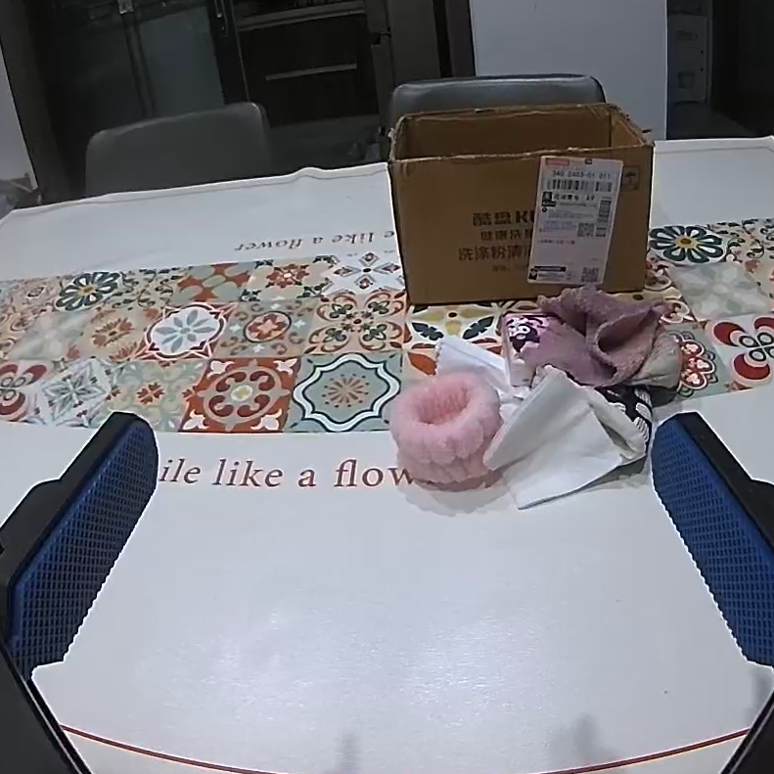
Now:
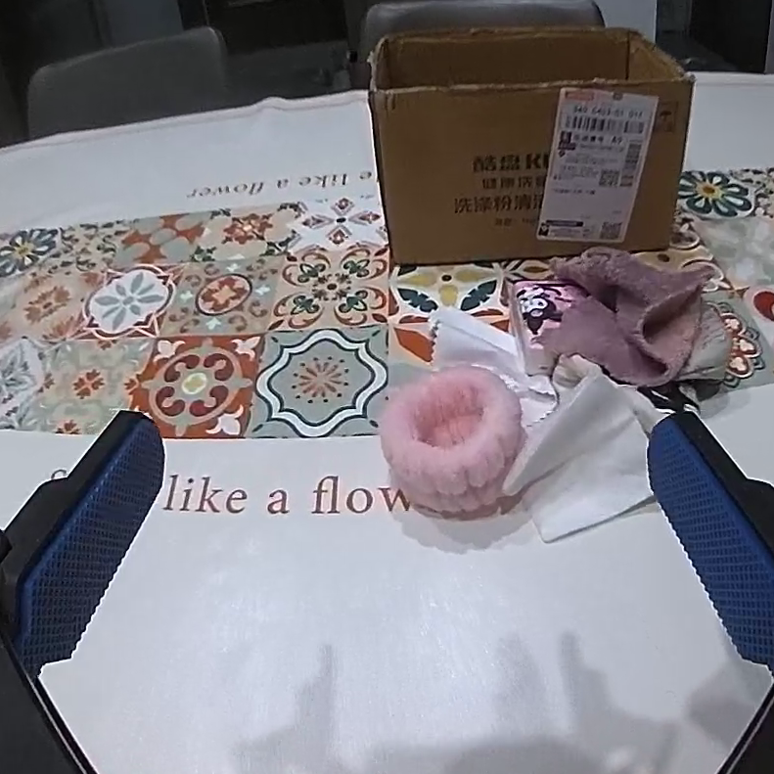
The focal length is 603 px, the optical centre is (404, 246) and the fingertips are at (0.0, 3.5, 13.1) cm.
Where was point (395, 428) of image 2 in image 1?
[402, 418]
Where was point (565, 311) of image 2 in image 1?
[543, 334]
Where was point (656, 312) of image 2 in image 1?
[611, 329]
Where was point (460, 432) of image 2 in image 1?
[454, 424]
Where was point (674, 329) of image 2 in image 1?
[630, 345]
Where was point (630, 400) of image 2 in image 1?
[587, 396]
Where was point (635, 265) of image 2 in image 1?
[601, 297]
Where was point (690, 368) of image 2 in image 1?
[642, 375]
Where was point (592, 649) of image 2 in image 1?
[557, 594]
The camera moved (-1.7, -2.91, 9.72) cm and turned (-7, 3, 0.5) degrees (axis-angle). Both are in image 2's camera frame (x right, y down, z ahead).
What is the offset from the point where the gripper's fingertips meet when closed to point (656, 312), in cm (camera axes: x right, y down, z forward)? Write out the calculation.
Same point in image 1: (611, 329)
Lens distortion: large, but it mostly cancels out here
Without the rotation = (611, 329) rotated by (7, -3, -0.5) degrees = (575, 252)
Disparity in x = 575 - 656 = -81 px
Pixels from centre = 575 - 404 = 171 px
Depth = (focal length * move right - pixels from centre * move ahead) / disparity = (603 * (-1.7) - 171 * 9.72) / (-81) = (-1025.1 - 1662.12) / (-81) = -2687.22 / (-81) = 33.2 cm
Right of the camera ~ 14.8 cm
Down from the camera ~ 3.9 cm
From the fingertips = (right, down, depth) - fingertips = (14.8, 3.9, 33.2) - (0.0, 3.5, 13.1) = (14.8, 0.4, 20.1) cm
Between the fingers? no
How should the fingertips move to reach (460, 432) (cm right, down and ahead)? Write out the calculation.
Same point in image 1: (454, 424)
Lens distortion: small
Without the rotation = (454, 424) rotated by (7, -3, -0.5) degrees = (423, 346)
Disparity in y = 346 - 432 = -86 px
Pixels from centre = 346 - 246 = 100 px
Depth = (focal length * move down - pixels from centre * move ahead) / disparity = (603 * (-2.91) - 100 * 9.72) / (-86) = (-1754.73 - 972) / (-86) = -2726.73 / (-86) = 31.7 cm
Right of the camera ~ 3.0 cm
Down from the camera ~ 10.1 cm
From the fingertips = (right, down, depth) - fingertips = (3.0, 10.1, 31.7) - (0.0, 3.5, 13.1) = (3.0, 6.6, 18.6) cm
Between the fingers? no
